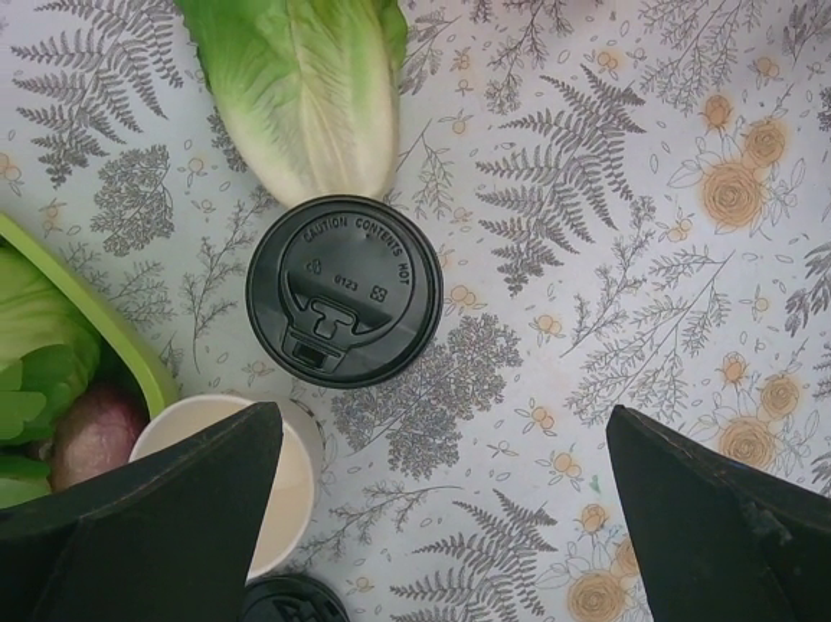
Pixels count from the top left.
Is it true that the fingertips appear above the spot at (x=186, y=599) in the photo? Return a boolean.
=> true
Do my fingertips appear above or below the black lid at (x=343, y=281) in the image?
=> below
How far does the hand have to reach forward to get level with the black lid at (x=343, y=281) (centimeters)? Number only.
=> 10.3
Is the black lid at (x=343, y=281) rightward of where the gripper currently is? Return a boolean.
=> false
